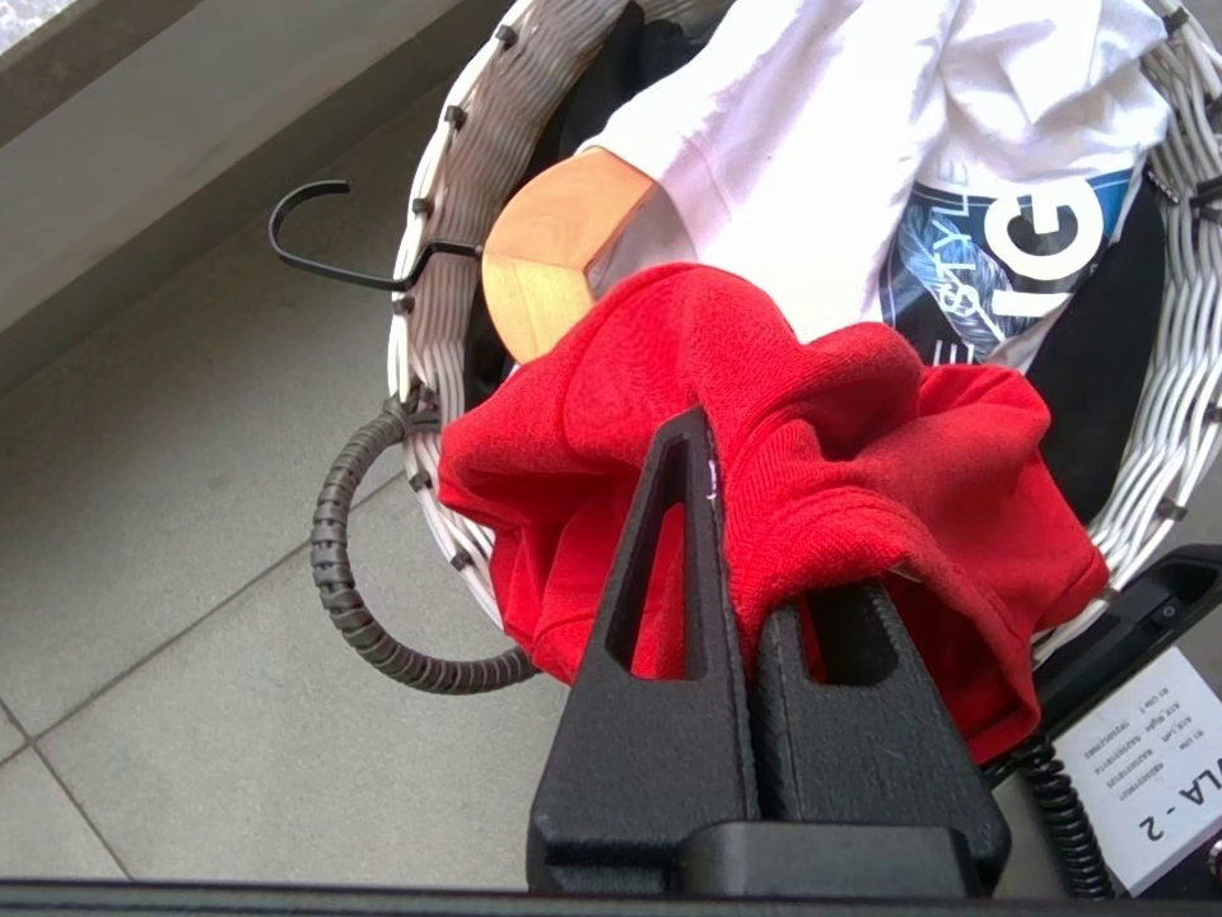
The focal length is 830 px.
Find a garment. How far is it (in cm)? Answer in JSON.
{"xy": [1088, 367], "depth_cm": 35.3}
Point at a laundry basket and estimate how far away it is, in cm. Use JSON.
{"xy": [1213, 173], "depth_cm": 33.5}
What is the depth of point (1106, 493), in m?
0.358
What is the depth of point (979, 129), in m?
0.339
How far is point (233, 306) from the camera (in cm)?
65.6
